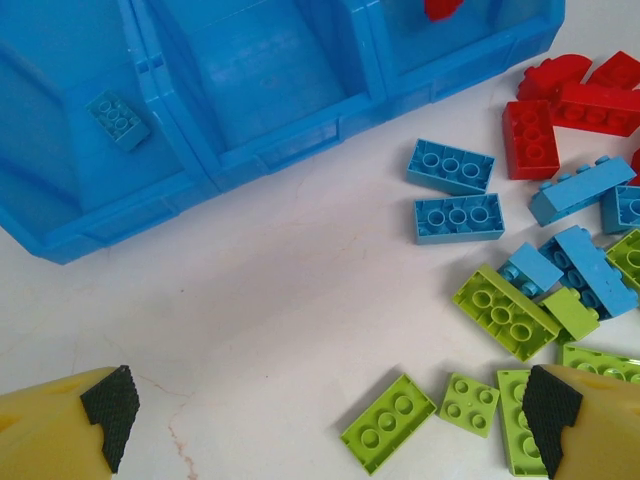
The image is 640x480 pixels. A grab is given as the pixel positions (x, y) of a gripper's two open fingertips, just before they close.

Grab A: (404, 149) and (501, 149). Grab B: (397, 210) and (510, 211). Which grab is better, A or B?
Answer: B

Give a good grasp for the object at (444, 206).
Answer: [[406, 198], [502, 206]]

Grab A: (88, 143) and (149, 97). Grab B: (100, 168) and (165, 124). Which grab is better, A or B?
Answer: A

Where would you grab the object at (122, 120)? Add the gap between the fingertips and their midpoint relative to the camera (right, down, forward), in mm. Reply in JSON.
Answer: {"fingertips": [[98, 142], [147, 107]], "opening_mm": 61, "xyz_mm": [-202, -118, 400]}

